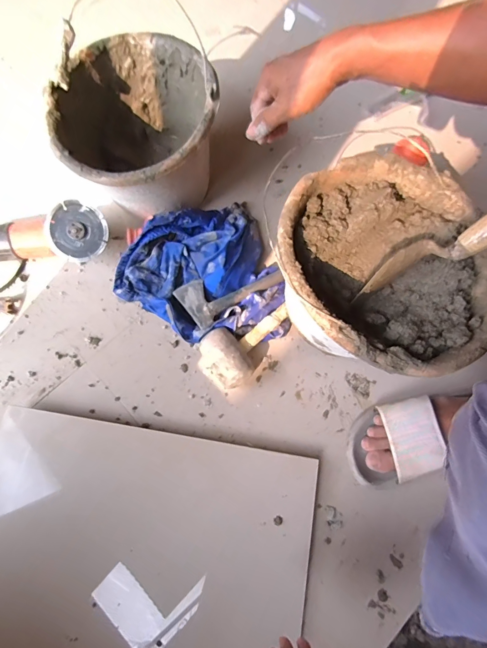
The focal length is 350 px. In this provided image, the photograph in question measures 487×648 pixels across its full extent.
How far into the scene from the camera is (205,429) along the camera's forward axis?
556 mm

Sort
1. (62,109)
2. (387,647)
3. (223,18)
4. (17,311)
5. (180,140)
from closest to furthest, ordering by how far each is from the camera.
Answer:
1. (387,647)
2. (62,109)
3. (17,311)
4. (180,140)
5. (223,18)

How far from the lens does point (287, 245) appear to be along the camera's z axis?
40.3 cm

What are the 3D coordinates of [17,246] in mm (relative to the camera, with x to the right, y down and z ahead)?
(-391, -133, 602)

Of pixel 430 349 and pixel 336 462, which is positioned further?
pixel 336 462

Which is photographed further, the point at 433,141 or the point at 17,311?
the point at 433,141

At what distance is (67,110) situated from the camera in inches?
21.36

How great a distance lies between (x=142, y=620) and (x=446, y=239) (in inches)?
25.22

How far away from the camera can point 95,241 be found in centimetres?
59.1

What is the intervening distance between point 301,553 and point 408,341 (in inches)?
12.99

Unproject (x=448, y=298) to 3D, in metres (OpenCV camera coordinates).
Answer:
(0.263, -0.032, 0.446)

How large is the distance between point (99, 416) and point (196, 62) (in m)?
0.589

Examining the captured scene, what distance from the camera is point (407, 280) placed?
474 mm

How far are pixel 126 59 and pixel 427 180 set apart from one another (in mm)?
527

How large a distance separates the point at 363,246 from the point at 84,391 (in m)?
0.490

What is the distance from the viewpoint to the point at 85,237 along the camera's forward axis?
1.918 ft

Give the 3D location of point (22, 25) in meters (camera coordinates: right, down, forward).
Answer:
(-0.530, -0.718, 0.837)

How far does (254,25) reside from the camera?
0.852 m

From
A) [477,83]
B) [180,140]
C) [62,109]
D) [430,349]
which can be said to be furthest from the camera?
[180,140]

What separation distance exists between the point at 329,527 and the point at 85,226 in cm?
60.7

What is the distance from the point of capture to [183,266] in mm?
605

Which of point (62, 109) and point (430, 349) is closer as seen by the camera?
point (430, 349)

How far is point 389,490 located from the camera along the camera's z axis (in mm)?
511
